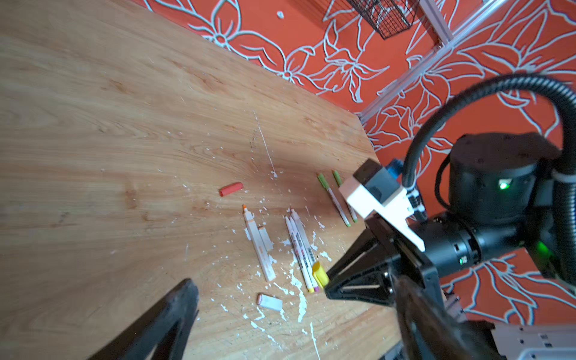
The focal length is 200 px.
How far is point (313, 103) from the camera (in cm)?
71.3
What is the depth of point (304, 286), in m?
0.348
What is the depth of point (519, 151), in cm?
16.8
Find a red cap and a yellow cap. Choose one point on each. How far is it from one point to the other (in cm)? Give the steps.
Red cap: pixel (232, 188), depth ≈ 34.5 cm
Yellow cap: pixel (319, 273), depth ≈ 22.2 cm
Difference across the image ≈ 15.3 cm
Depth difference = 34.5 - 22.2 = 12.3 cm
Distance = sqrt(difference across the image^2 + depth difference^2) = sqrt(15.3^2 + 12.3^2) = 19.6 cm
